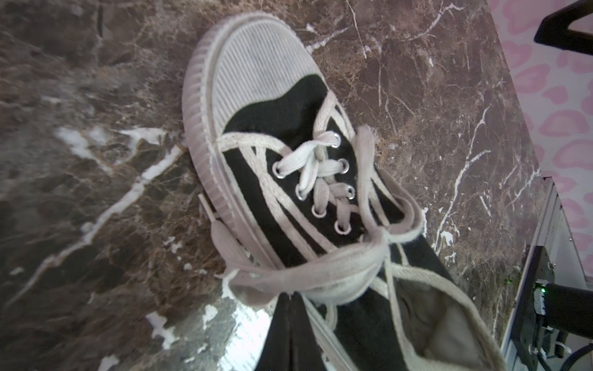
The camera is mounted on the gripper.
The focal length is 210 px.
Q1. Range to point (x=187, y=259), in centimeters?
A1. Roughly 11.7 cm from the viewpoint.

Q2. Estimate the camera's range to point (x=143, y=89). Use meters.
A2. It's 0.116 m away.

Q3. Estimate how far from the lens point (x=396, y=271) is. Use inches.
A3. Roughly 4.2 in from the viewpoint.

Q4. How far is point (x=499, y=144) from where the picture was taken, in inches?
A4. Roughly 14.0 in.

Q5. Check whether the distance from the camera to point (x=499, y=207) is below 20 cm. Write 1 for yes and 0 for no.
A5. 0

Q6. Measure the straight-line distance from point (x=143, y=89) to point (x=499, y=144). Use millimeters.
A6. I get 505 mm.

